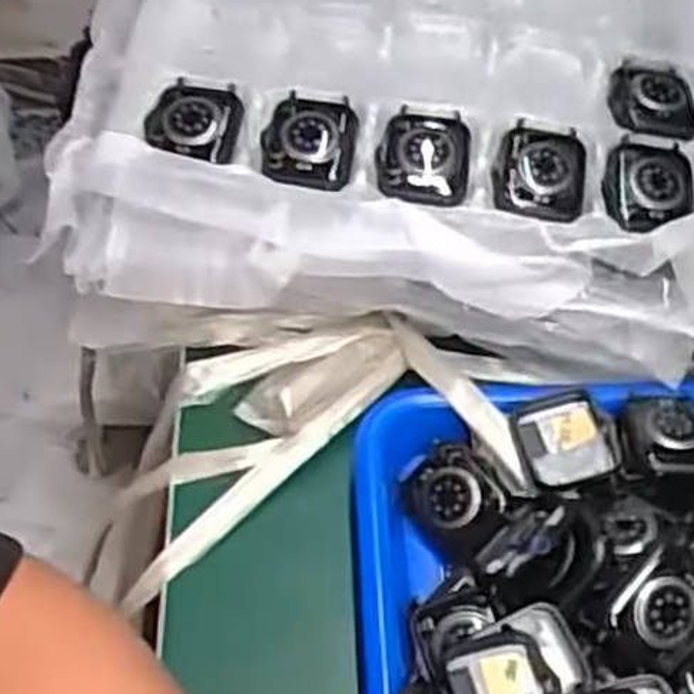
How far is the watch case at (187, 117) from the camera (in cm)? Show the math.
Opposite edges: (144, 117), (237, 140)
True size ≈ 4.1 cm
Apparent size = √((237 - 144)² + (140 - 117)²) = 96 px
Focal length ≈ 1000 px
Distance = focal length · true size / apparent size = 1000 · 4.1 / 96 = 42.7 cm
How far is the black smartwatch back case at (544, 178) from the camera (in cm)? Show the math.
Opposite edges: (538, 128), (538, 219)
True size ≈ 3.9 cm
Apparent size = 219 - 128 = 91 px
Distance = focal length · true size / apparent size = 1000 · 3.9 / 91 = 42.9 cm
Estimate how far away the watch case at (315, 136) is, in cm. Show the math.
Opposite edges: (310, 98), (310, 188)
True size ≈ 3.9 cm
Apparent size = 188 - 98 = 90 px
Distance = focal length · true size / apparent size = 1000 · 3.9 / 90 = 43.3 cm
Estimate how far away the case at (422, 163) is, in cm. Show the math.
Opposite edges: (422, 112), (422, 204)
True size ≈ 3.9 cm
Apparent size = 204 - 112 = 92 px
Distance = focal length · true size / apparent size = 1000 · 3.9 / 92 = 42.4 cm
